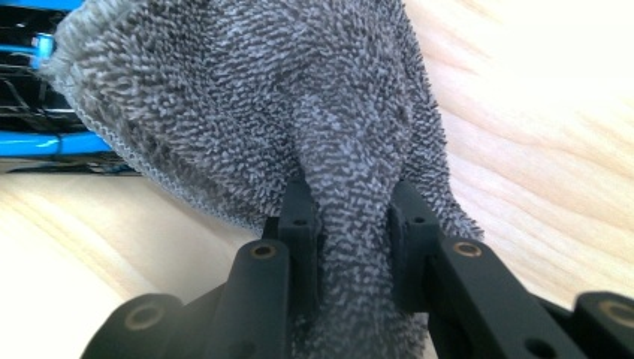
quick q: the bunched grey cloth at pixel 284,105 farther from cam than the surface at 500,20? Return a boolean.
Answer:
False
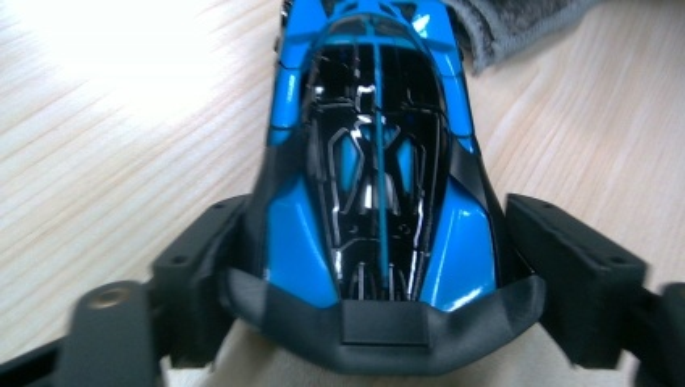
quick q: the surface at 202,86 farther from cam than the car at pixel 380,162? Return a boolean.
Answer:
True
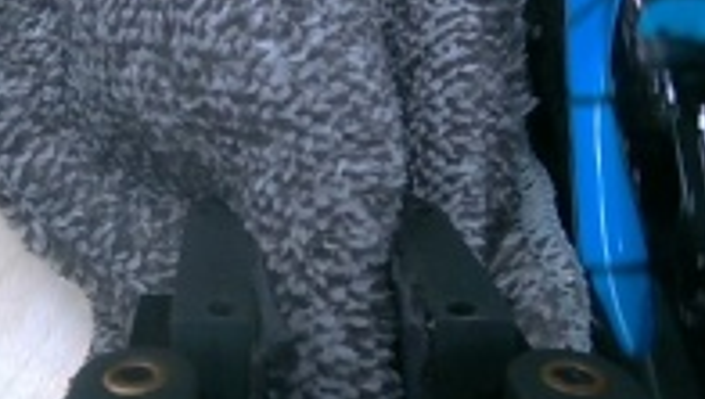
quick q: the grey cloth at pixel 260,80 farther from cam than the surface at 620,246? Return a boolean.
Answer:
False
